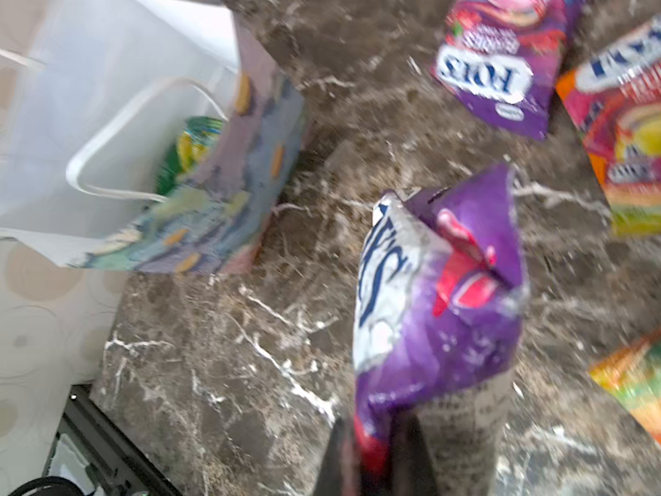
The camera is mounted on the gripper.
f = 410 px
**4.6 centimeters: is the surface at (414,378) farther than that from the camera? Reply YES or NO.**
YES.

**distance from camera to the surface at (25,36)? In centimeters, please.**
62.7 centimeters.

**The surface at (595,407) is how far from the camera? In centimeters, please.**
About 27.8 centimeters.

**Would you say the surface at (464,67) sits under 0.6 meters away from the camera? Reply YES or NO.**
YES.

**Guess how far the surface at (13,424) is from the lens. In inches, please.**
The camera is 28.6 inches from the surface at (13,424).

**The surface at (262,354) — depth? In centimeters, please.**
Around 49.6 centimeters.

